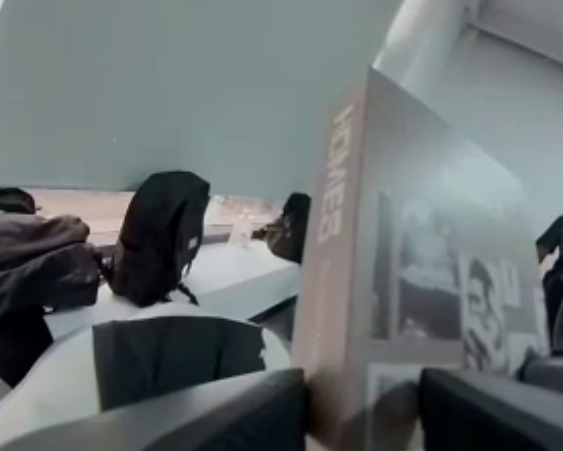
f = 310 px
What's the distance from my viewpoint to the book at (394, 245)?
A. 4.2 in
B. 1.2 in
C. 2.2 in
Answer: A
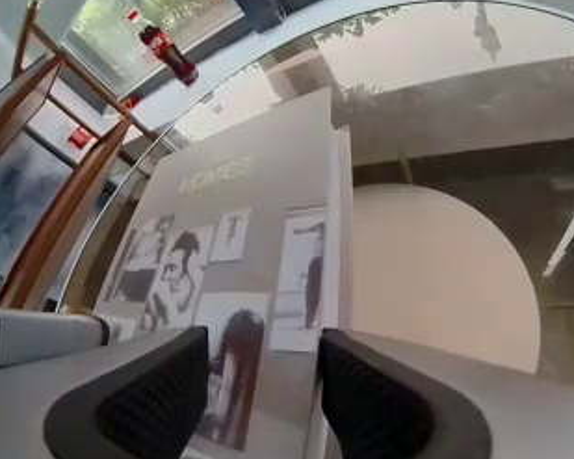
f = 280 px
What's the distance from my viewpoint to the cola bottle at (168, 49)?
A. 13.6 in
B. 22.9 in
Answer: B
